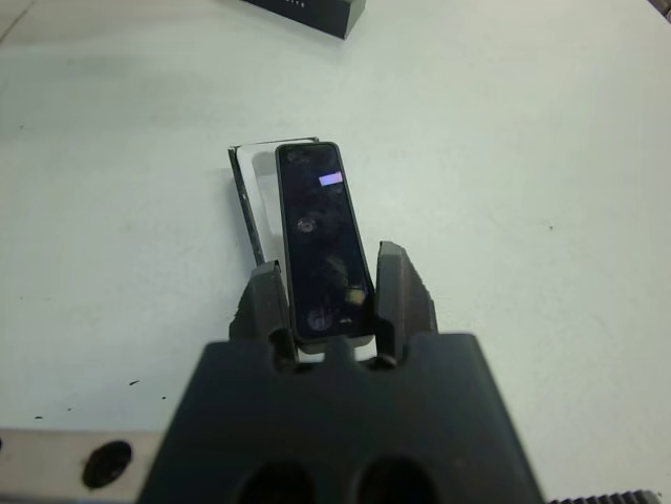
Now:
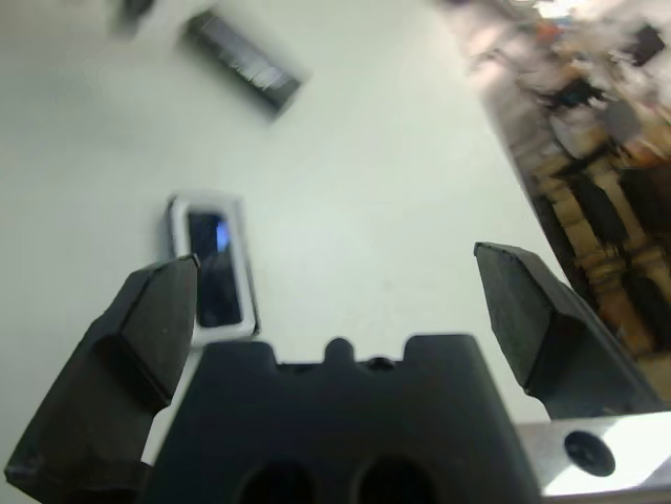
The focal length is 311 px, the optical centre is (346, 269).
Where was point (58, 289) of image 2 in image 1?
[126, 281]
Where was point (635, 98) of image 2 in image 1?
out of view
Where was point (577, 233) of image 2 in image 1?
out of view
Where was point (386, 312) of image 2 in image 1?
[561, 262]
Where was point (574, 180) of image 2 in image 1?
out of view
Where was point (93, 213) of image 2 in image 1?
[155, 182]
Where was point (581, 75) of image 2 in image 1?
out of view
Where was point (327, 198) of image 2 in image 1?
[441, 114]
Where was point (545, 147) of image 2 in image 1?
out of view
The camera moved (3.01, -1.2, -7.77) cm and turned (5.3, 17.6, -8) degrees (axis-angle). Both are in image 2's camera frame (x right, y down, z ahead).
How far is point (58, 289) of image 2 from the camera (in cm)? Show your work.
Match in image 1: (126, 281)
Lens distortion: small
Without the rotation = (126, 281) rotated by (-5.3, -17.6, 8) degrees = (-68, 269)
Parallax in x = -68 − 58 = -126 px
Pixels from centre = -68 − 346 = -414 px
Depth = (focal length × move right − pixels from centre × move ahead) ÷ parallax = (311 × 3.01 − (-414) × (-7.77)) ÷ (-126) = (936.11 − 3216.78) ÷ (-126) = -2280.67 ÷ (-126) = 18.1 cm
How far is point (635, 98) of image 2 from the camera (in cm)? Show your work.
Match in image 1: out of view, so can't triangulate
Estimated depth ≈ 243.2 cm
